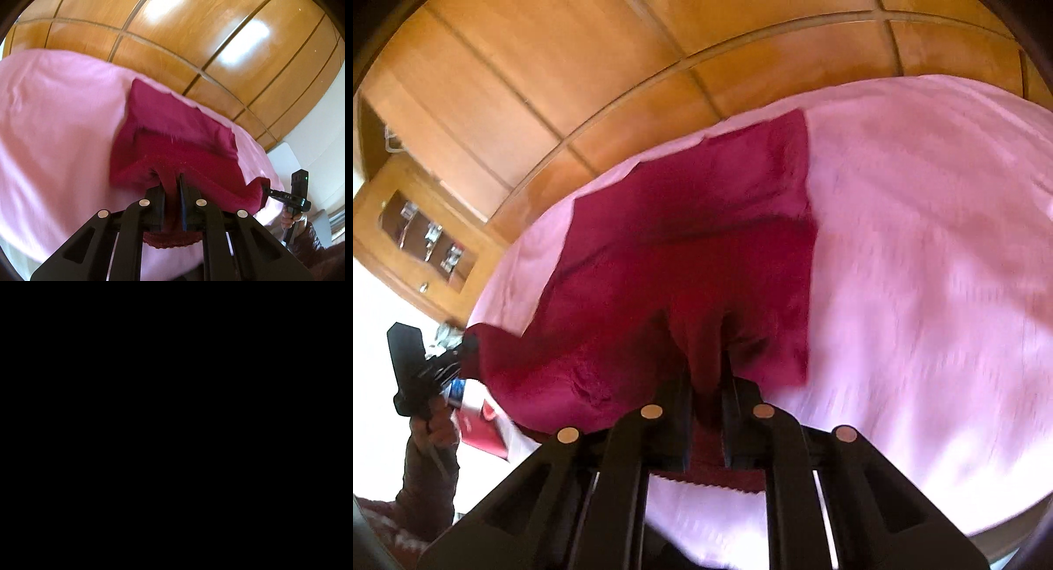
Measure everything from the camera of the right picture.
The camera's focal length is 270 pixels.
Between the pink sheet at (921, 263) and the red garment at (703, 228), the lens is nearest to the pink sheet.
The estimated depth of point (853, 333) from the camera is 16.2 cm.
The depth of point (701, 525) is 13.6 cm.
Point (533, 189) sits 75.3 cm from the camera.
Point (592, 89) and point (805, 277) differ in depth, and the closer of them is point (805, 277).
The camera sees point (885, 148) at a depth of 21.5 cm.
From the viewpoint of this photo, point (785, 438) is 6.5 cm away.
